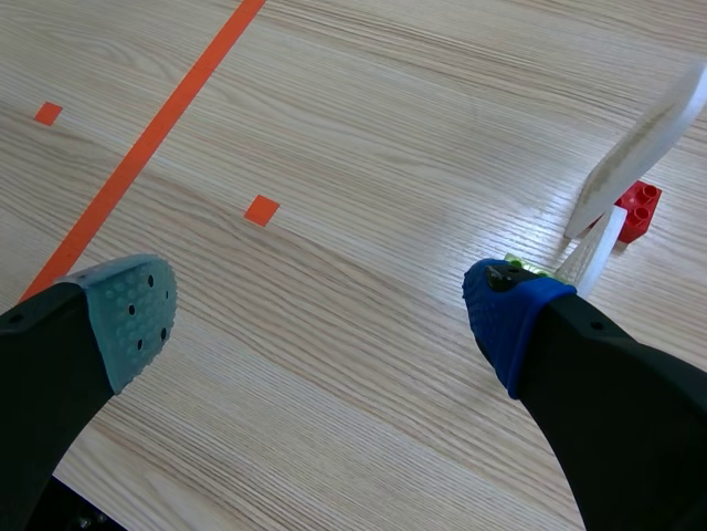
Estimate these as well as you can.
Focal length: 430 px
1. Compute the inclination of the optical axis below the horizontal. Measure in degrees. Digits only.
70
